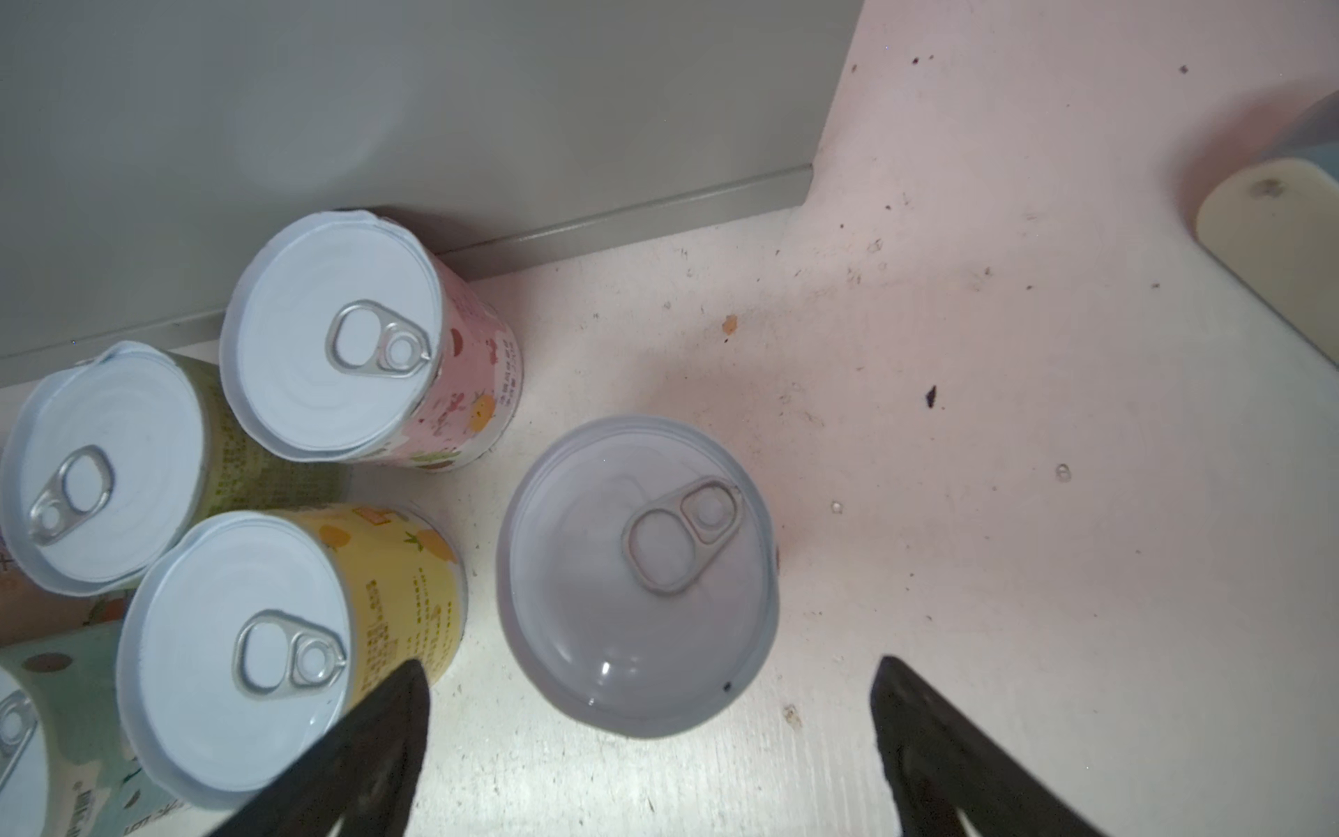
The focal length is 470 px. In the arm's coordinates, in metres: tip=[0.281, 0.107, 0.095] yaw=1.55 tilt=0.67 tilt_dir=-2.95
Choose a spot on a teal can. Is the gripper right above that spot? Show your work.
Teal can: pixel (637, 576)
Where the gripper would land: (652, 650)
Error right in the image: about -0.004 m
Error up in the image: about 0.017 m
Image right, in the arm's axes = (cos(yaw), sin(yaw)) = (cos(1.55), sin(1.55)) = (0.021, 1.000)
Image up, in the arm's axes = (-sin(yaw), cos(yaw)) = (-1.000, 0.021)
Move = error right * image right + error up * image up = -0.004 * (0.021, 1.000) + 0.017 * (-1.000, 0.021) = (-0.017, -0.004) m
Goal = tip + move = (0.281, 0.107) + (-0.017, -0.004) = (0.264, 0.103) m
Length of the move = sqrt((-0.017)^2 + (-0.004)^2) = 0.017 m
Lined up (within 0.02 m)? 0.017 < 0.02, so yes
